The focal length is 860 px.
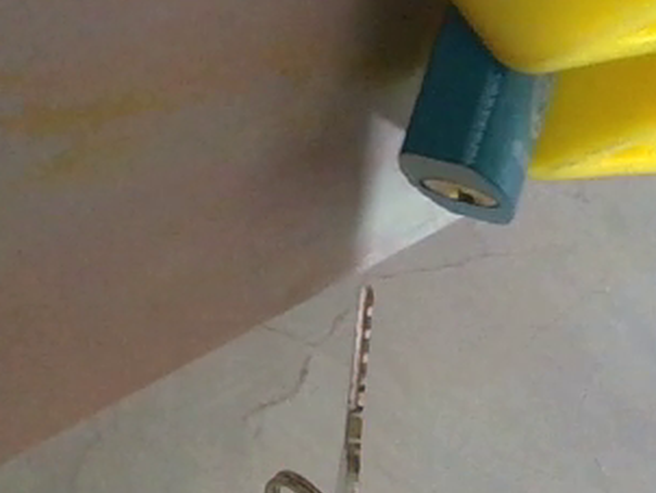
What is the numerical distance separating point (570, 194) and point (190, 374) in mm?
208

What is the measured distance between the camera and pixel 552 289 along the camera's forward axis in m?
0.301

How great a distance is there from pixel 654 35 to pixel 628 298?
27.5 centimetres

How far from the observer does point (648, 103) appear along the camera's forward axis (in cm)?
8.4

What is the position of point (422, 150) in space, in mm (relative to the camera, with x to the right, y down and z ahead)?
(9, -9, 82)

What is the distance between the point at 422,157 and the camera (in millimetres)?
82

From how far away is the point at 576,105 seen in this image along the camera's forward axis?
0.086 m

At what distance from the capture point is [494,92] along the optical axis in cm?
7.9

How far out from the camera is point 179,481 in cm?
17.9

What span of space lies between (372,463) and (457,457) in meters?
0.029

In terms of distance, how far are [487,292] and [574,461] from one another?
0.060 m

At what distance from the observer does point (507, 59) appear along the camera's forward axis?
0.254ft

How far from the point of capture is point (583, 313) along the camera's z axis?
0.995ft

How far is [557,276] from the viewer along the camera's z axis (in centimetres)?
30.8

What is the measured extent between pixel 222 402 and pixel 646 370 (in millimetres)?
175

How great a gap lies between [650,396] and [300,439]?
0.152 metres

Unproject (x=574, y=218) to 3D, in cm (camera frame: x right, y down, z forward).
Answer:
(9.9, -1.1, 34.1)

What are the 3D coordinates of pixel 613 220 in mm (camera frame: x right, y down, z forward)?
(121, -11, 358)
